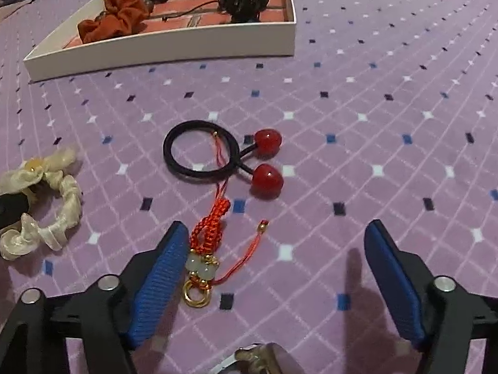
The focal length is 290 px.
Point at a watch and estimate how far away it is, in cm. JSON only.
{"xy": [269, 371], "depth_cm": 7.2}
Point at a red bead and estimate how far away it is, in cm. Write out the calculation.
Position in the image: (267, 183)
Edges: (252, 176), (282, 184)
Apparent span = sqrt((282 - 252)**2 + (184 - 176)**2) = 31 px
Actual span ~ 1.6 cm
Depth = focal length * actual span / apparent span = 290 * 1.6 / 31 = 15.0 cm
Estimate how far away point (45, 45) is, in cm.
28.3
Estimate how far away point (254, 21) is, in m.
0.312
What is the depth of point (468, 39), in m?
0.303
